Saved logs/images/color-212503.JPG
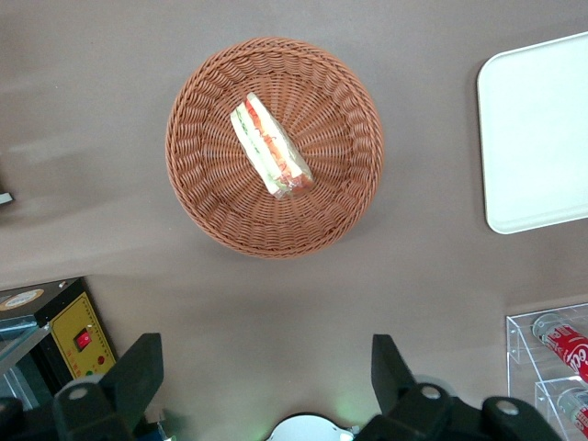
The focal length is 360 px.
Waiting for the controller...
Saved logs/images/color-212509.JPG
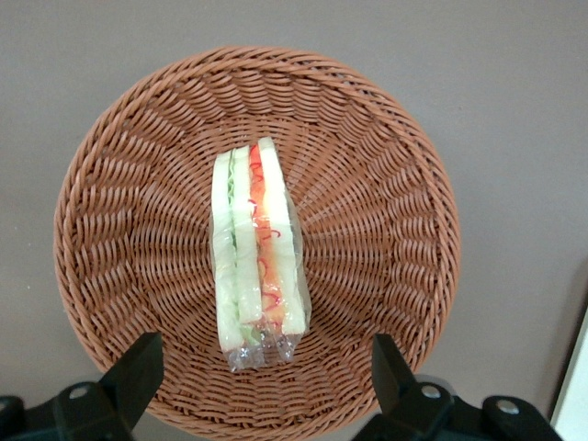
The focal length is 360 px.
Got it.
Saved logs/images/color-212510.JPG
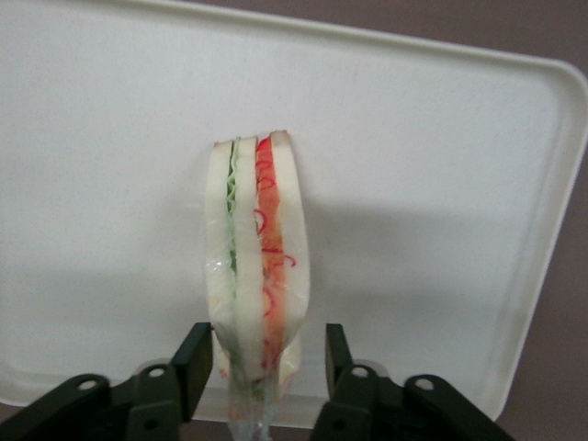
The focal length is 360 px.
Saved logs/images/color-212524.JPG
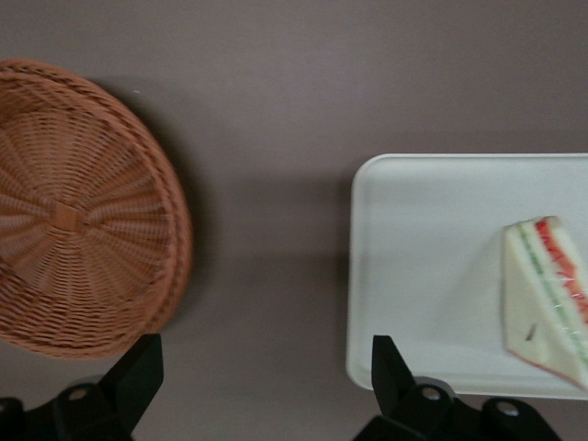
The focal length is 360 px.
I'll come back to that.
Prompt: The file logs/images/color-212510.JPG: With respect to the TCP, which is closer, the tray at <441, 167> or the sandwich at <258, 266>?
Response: the sandwich

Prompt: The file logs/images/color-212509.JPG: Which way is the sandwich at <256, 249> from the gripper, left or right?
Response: left

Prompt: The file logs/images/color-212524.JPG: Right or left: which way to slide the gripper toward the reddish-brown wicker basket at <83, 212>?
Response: left

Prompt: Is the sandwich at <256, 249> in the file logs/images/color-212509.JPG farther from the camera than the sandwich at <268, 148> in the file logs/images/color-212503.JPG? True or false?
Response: false

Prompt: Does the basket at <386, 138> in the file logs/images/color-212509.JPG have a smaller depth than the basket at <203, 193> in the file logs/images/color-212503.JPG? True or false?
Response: true

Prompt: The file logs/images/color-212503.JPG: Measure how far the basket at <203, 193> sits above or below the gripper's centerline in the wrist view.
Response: up by 3.8 cm

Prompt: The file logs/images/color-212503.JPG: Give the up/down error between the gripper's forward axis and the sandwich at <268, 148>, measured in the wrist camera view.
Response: up by 9.9 cm

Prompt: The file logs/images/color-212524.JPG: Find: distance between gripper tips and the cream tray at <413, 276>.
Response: about 24.9 cm

